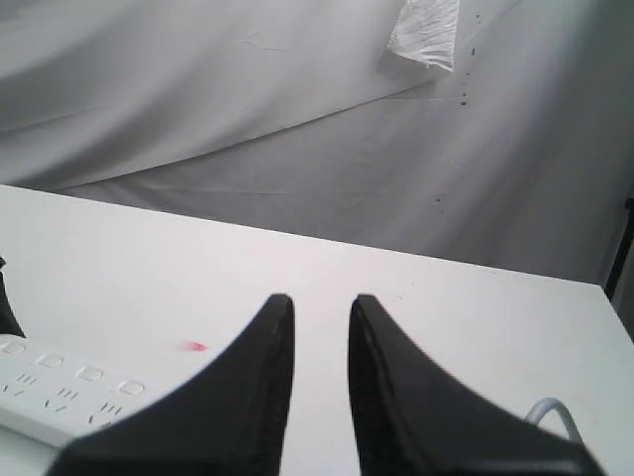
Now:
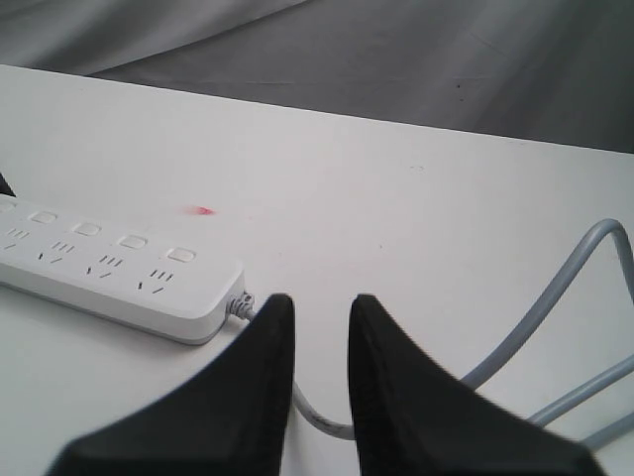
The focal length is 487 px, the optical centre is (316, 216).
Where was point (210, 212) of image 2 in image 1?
[203, 348]
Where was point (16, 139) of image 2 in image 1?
[25, 268]
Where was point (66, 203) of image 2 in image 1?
[70, 339]
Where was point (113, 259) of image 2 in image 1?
[113, 407]
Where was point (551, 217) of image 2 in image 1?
[520, 353]
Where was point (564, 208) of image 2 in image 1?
[532, 344]
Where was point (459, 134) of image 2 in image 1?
[436, 262]
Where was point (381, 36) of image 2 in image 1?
[367, 155]
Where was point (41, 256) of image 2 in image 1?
[47, 404]
